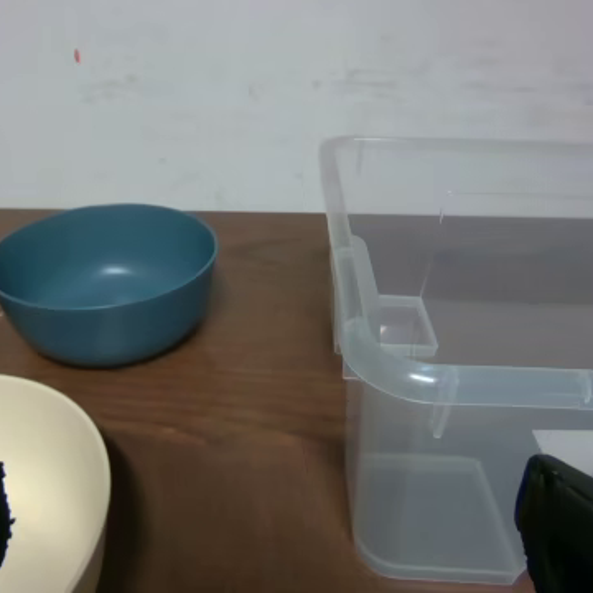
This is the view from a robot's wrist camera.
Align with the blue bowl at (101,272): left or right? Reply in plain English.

To center on the blue bowl at (101,272), the arm must translate left.

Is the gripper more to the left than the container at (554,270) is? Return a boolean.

true

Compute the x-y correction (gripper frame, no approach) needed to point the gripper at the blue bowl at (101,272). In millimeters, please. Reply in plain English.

To center the blue bowl at (101,272) on the tool axis, the gripper moves 133 millimeters left and 114 millimeters down.

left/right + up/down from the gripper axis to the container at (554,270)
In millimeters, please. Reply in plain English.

The sideways and vertical offset from the gripper's axis to the container at (554,270) is 239 millimeters right and 94 millimeters down.

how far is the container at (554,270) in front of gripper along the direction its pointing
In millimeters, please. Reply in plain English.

The forward distance from the fingertips along the gripper's axis to the container at (554,270) is 317 millimeters.

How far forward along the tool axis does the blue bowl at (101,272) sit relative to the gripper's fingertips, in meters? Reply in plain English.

The approach depth from the fingertips to the blue bowl at (101,272) is about 0.360 meters.

